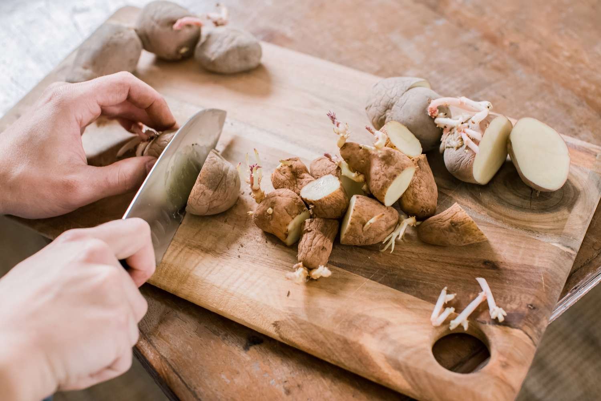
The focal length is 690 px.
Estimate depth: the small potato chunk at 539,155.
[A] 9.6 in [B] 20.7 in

B

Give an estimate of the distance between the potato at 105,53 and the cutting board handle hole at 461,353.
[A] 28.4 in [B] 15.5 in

B

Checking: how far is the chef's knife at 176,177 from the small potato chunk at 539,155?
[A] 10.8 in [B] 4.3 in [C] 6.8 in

A

